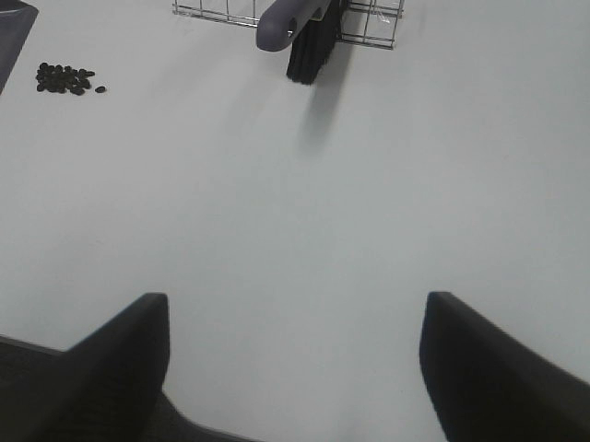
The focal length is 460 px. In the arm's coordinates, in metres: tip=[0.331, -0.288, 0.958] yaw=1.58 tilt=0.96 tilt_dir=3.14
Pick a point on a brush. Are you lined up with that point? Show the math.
Brush: pixel (297, 23)
Spot straight below the gripper: below the picture
Offset right in the picture ≈ 0.009 m
Offset up in the picture ≈ 0.303 m
Picture right, in the arm's axes = (cos(yaw), sin(yaw)) = (cos(1.58), sin(1.58)) = (-0.009, 1.000)
Picture up, in the arm's axes = (-sin(yaw), cos(yaw)) = (-1.000, -0.009)
Move = offset right * picture right + offset up * picture up = 0.009 * (-0.009, 1.000) + 0.303 * (-1.000, -0.009) = (-0.303, 0.006) m
Goal = tip + move = (0.331, -0.288) + (-0.303, 0.006) = (0.028, -0.282) m
Distance to move = sqrt((-0.303)^2 + 0.006^2) = 0.303 m
Lined up (within 0.02 m)? 0.303 >= 0.02, so no
